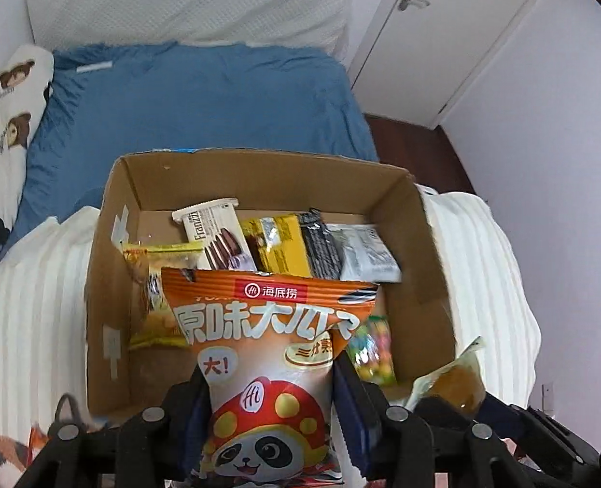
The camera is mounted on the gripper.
The spot at 112,374 has a depth from the camera of 219 millimetres.
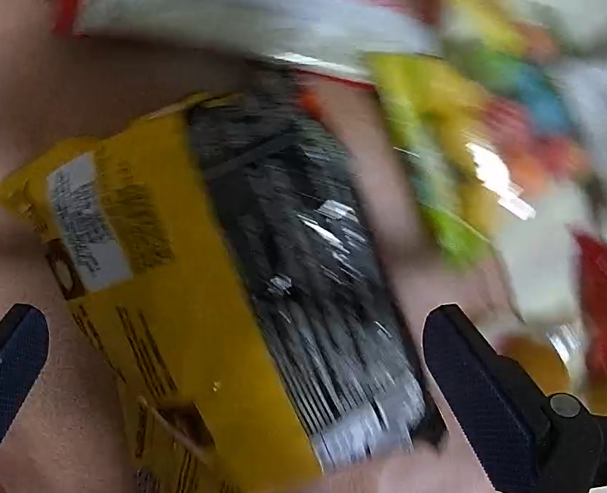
The spot at 8,29 has a depth from the camera of 103 millimetres.
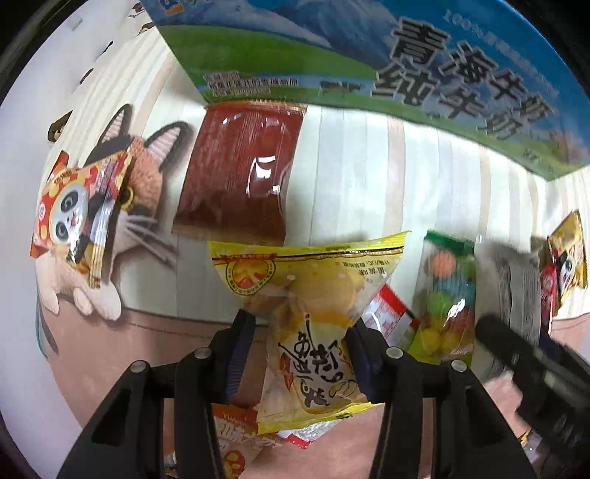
The spot at 379,107 has a depth from the camera of 114 millimetres.
